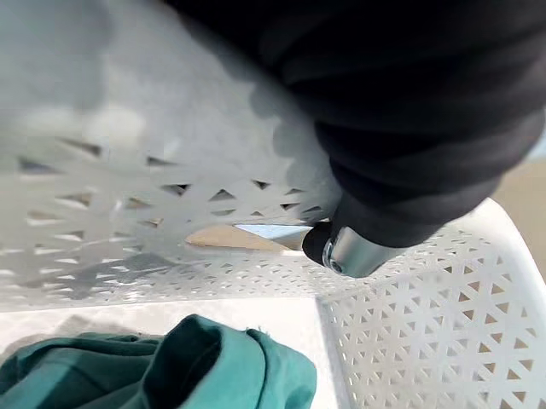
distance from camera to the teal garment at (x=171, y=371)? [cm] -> 9
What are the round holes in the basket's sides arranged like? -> The holes in the basket's sides are triangular rather than round, and they are arranged in rows.
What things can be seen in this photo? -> A white perforated basket, a teal cloth, and a black gripper with a metallic part.
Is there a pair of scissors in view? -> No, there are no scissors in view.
